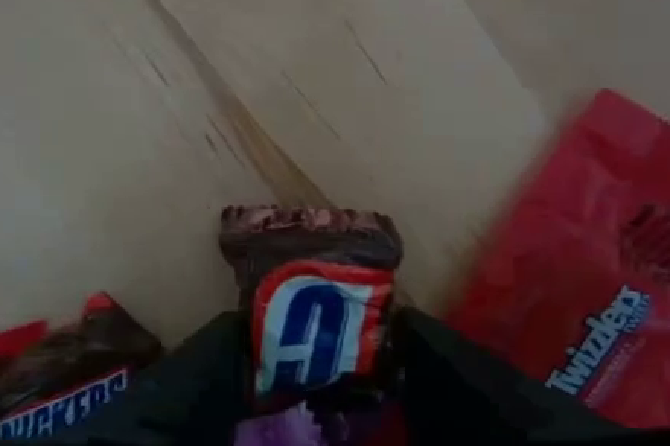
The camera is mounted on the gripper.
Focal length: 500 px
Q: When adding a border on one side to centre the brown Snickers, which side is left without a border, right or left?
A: right
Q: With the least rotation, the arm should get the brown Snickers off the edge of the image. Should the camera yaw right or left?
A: right
